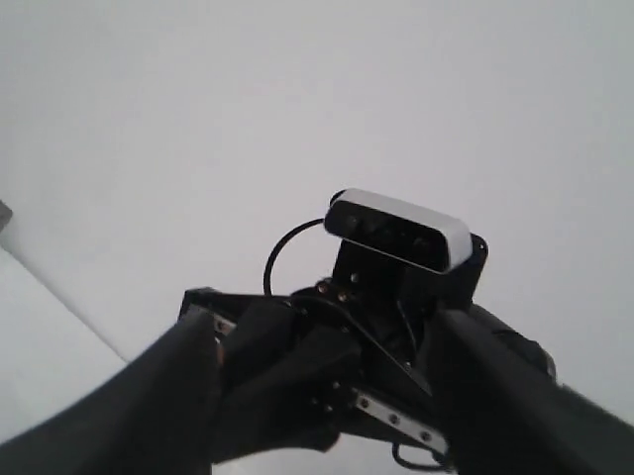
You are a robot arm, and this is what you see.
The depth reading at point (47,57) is 73 cm.
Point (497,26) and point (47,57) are 64 cm apart.
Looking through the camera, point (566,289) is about 65 cm away.
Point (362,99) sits 67 cm from the camera.
